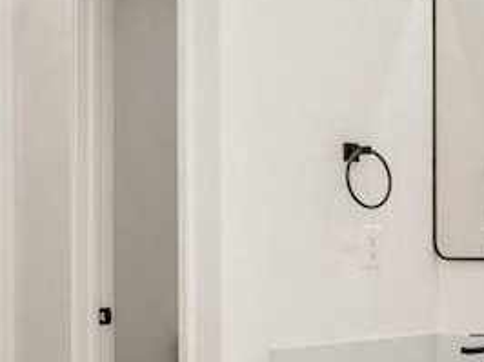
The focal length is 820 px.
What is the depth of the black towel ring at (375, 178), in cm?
223.4
